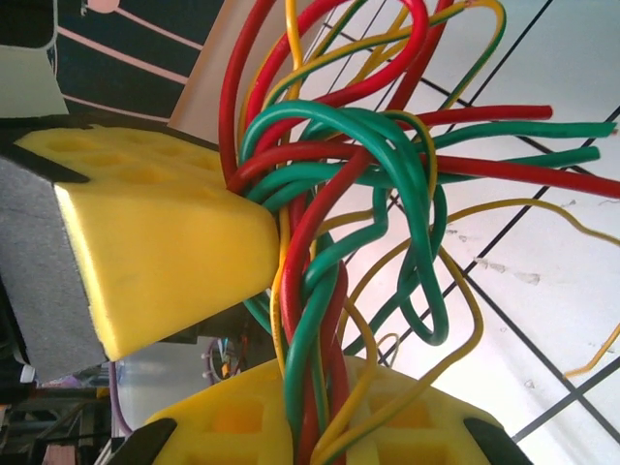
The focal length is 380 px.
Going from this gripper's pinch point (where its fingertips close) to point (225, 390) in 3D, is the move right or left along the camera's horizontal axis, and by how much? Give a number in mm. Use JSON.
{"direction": "left", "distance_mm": 18}

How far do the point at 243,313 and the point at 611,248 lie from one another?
1.197ft

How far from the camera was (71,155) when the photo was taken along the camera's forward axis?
0.266ft

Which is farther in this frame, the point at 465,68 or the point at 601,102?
the point at 465,68

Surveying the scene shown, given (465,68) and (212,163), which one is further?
(465,68)

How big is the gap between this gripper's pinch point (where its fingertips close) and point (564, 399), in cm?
20.1

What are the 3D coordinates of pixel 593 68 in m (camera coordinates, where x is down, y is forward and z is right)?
(-0.110, 0.248, 0.185)

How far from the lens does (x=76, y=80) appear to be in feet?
1.77

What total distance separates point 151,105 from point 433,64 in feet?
1.43

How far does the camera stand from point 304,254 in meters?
0.07

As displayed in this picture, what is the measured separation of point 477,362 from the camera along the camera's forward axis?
26.2 centimetres

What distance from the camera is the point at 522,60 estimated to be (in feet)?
0.94

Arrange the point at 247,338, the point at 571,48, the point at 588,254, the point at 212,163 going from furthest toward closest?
the point at 247,338
the point at 571,48
the point at 588,254
the point at 212,163

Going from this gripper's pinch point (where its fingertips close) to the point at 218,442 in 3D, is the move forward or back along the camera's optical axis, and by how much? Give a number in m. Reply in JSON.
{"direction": "back", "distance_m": 0.035}

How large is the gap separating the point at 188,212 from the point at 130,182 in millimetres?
16

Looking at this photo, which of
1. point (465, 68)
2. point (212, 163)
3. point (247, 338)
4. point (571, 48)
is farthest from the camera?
point (247, 338)

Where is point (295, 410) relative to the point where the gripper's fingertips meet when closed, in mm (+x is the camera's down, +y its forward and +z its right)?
(-6, -30, -4)

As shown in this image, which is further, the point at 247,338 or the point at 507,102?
the point at 247,338

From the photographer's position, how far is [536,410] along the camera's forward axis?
0.23 m

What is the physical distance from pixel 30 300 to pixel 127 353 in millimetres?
27

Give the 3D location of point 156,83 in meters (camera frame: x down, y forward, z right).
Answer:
(-0.232, 0.578, -0.233)

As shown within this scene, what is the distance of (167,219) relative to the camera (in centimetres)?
6.9

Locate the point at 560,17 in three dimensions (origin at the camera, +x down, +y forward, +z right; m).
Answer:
(-0.157, 0.273, 0.180)

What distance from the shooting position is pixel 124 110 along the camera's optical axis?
1.925 feet

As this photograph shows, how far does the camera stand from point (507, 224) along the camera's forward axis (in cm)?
26.9

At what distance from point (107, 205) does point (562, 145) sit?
28.0 cm
